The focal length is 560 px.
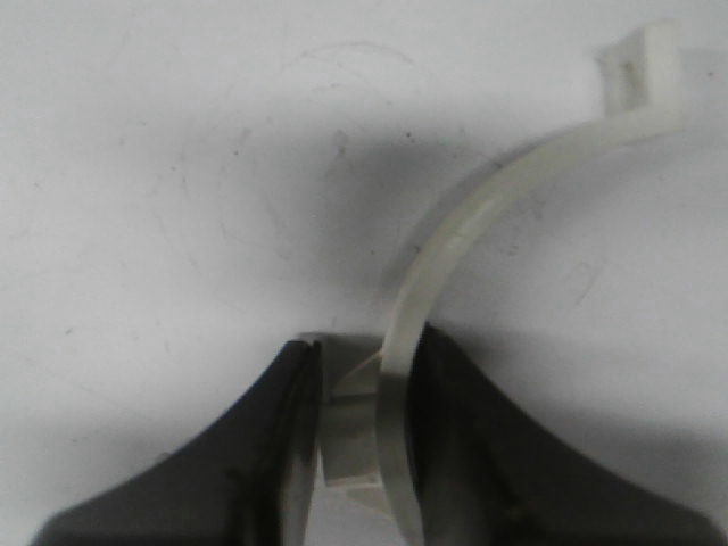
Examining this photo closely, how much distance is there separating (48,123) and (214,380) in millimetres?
69

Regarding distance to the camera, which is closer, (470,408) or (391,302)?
(470,408)

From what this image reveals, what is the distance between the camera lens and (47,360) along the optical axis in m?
0.129

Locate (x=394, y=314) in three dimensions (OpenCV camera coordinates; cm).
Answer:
(0.6, 1.4, 11.9)

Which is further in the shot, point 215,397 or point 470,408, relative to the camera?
point 215,397

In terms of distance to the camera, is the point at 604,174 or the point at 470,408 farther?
the point at 604,174

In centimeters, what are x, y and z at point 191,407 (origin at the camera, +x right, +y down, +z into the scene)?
(-3.9, 3.6, 12.8)

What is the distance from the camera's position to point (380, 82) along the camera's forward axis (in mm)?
122

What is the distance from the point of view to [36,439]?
0.130 m

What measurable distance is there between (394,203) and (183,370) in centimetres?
6.1

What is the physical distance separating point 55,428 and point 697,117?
158 millimetres

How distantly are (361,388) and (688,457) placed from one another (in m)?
0.073

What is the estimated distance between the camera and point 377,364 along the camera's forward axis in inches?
4.87

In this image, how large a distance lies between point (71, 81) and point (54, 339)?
0.059m

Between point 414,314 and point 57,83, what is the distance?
95mm

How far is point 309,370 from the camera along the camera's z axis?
110 mm

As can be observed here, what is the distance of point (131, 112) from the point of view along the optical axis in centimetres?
12.5

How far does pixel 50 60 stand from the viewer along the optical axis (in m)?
0.126

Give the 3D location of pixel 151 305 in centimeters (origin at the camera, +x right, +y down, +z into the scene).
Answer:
(-4.8, 1.3, 12.7)

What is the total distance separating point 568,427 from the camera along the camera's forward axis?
12.3cm

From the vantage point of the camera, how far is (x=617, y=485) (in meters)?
0.069
